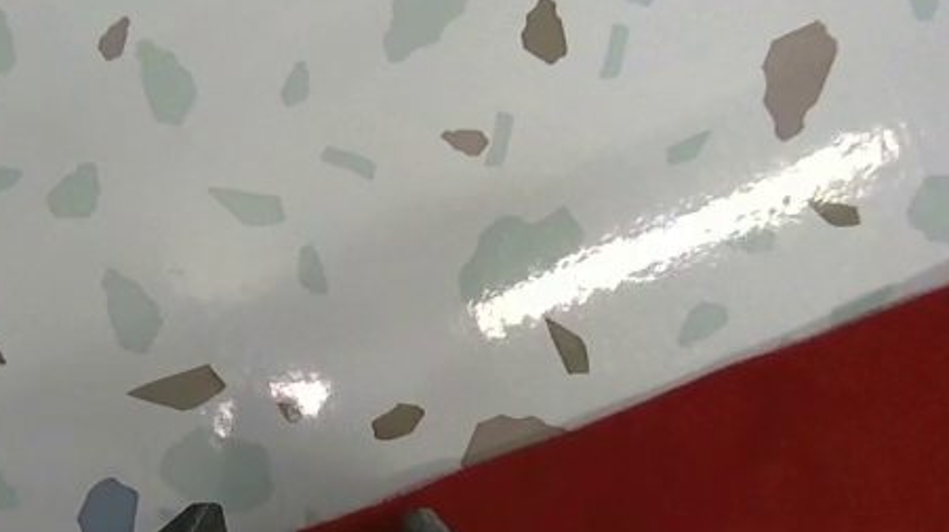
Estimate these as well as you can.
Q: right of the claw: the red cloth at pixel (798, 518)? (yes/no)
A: Yes
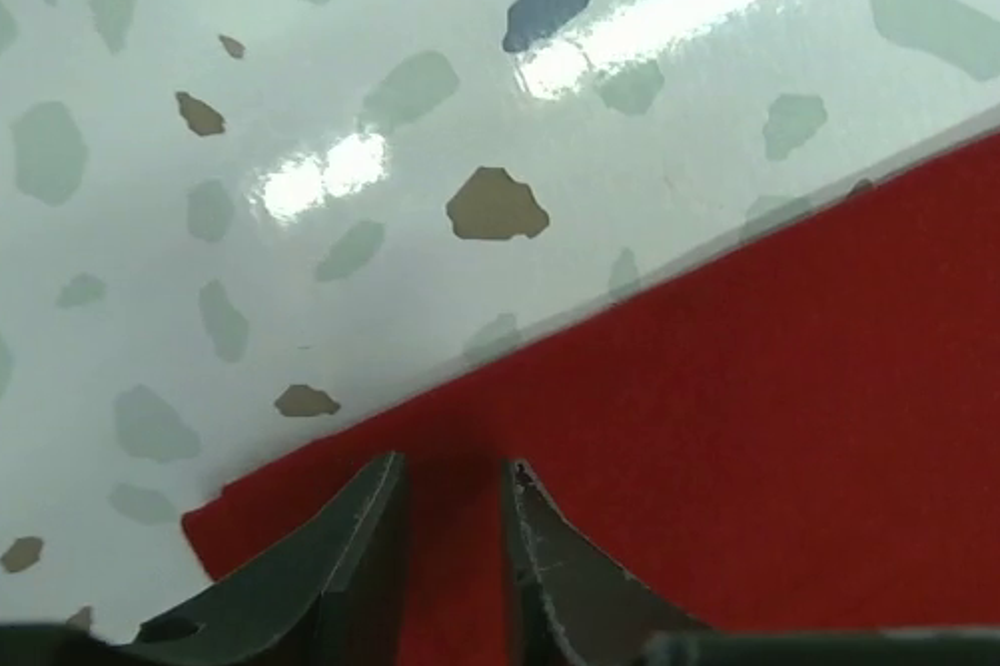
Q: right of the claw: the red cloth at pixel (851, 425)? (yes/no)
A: Yes
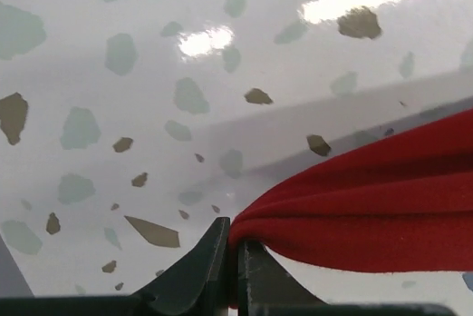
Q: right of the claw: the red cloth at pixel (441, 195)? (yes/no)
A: Yes
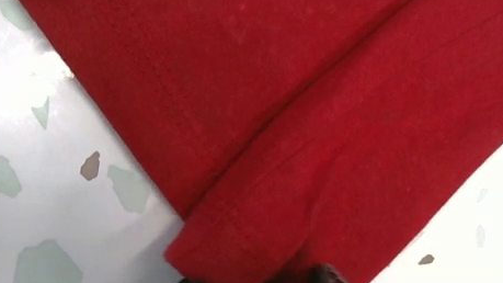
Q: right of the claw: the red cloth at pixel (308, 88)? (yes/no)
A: Yes
